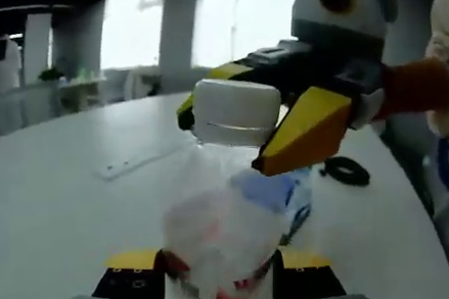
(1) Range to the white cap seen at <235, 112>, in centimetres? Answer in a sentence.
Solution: Along the camera's viewing axis, the white cap seen at <235, 112> is 6.9 cm out.
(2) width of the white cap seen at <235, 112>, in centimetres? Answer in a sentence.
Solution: Side to side, the width of the white cap seen at <235, 112> is about 3.0 cm.
